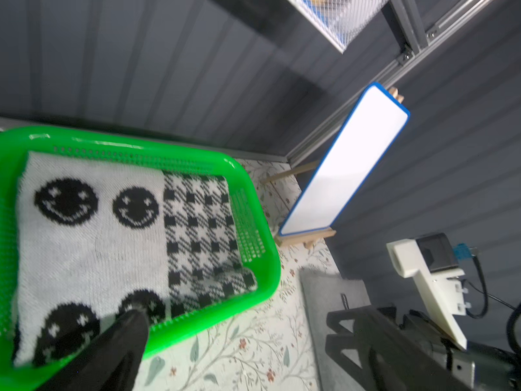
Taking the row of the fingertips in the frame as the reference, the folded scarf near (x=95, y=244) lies above it.
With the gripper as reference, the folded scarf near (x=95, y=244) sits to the left.
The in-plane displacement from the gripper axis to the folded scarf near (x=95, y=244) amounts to 8 in to the left and 4 in down.
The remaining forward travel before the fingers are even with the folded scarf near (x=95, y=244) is 6 in.
